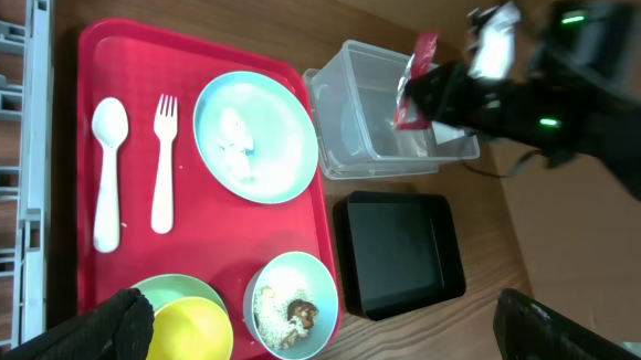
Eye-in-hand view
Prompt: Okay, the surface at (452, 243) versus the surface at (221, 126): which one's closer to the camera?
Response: the surface at (221, 126)

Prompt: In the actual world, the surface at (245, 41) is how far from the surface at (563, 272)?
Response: about 846 mm

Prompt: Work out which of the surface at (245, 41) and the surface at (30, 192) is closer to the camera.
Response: the surface at (30, 192)

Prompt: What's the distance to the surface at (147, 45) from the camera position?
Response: about 431 mm

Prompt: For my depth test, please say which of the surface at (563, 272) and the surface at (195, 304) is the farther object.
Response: the surface at (563, 272)

